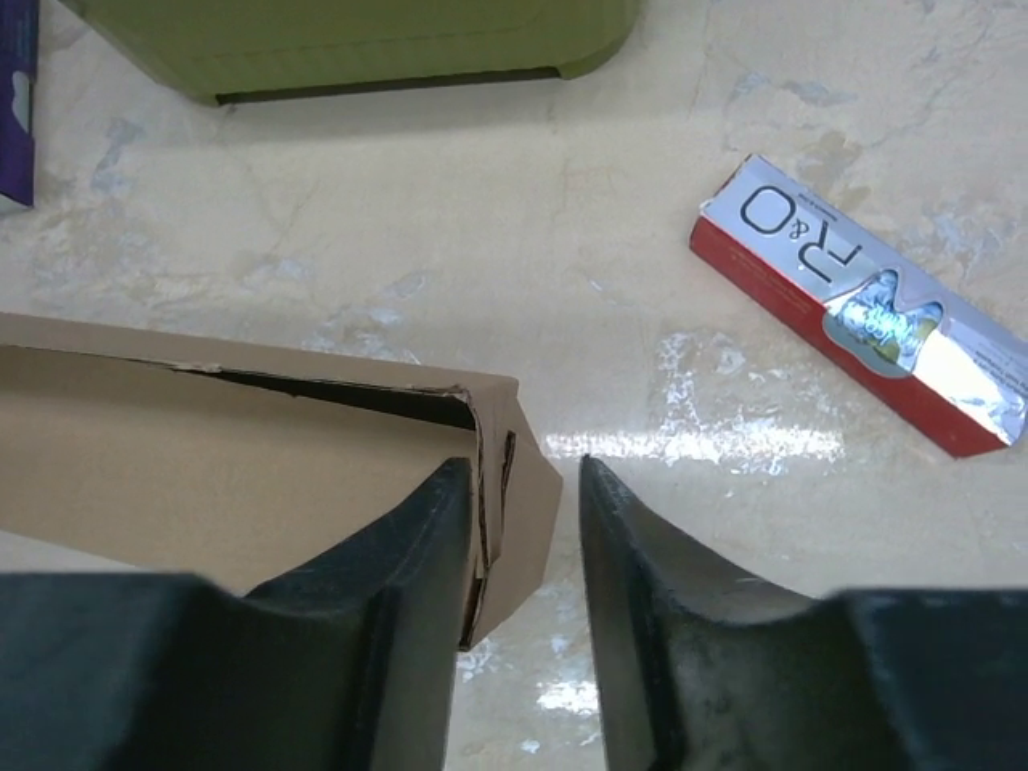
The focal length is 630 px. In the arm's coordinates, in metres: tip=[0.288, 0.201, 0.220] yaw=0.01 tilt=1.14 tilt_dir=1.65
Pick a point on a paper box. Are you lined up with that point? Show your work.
Paper box: at (926, 352)
Where the gripper would land if it went straight down: (581, 523)
Offset right in the image: about 0.170 m
Offset up in the image: about 0.076 m
Image right, in the arm's axes = (cos(yaw), sin(yaw)) = (cos(0.01), sin(0.01)) = (1.000, 0.010)
Image up, in the arm's axes = (-sin(yaw), cos(yaw)) = (-0.010, 1.000)
Move = offset right * image right + offset up * image up = 0.170 * (1.000, 0.010) + 0.076 * (-0.010, 1.000) = (0.169, 0.078) m
Target = tip + move = (0.288, 0.201) + (0.169, 0.078) = (0.457, 0.279) m
Distance to move = sqrt(0.169^2 + 0.078^2) = 0.186 m
Lined up (within 0.02 m)? 0.186 >= 0.02, so no
